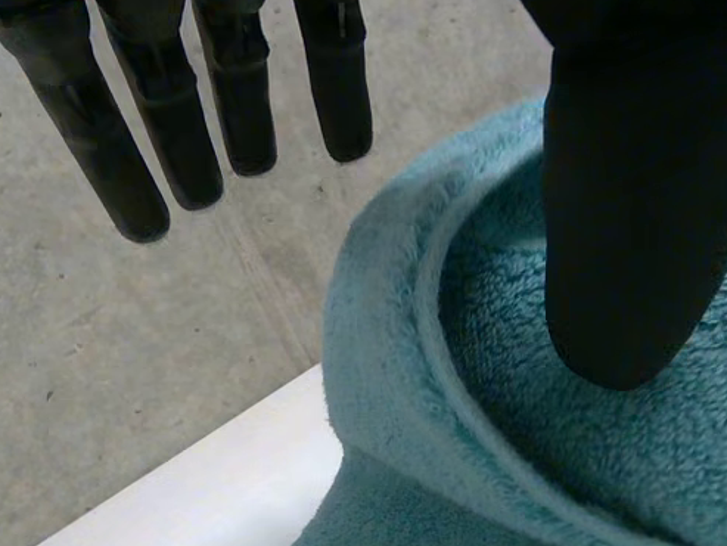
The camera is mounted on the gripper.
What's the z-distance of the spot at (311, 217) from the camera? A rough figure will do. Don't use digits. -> five hundred eighty-six millimetres
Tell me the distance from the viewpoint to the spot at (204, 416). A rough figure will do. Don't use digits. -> five hundred twelve millimetres
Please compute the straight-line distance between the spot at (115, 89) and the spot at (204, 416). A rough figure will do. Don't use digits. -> three hundred one millimetres
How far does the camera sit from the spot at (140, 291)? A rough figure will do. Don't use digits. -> four hundred ninety-seven millimetres
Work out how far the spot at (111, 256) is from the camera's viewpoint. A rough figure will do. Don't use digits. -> four hundred eighty-eight millimetres
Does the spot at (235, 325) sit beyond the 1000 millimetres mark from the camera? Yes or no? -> no
